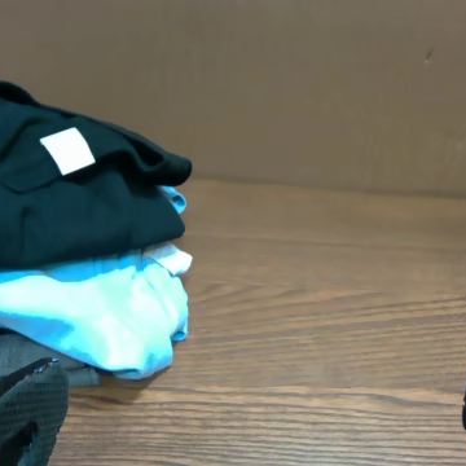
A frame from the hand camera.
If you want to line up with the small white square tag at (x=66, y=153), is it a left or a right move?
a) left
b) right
a
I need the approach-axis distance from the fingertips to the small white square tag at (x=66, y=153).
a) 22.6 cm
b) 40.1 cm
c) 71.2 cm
a
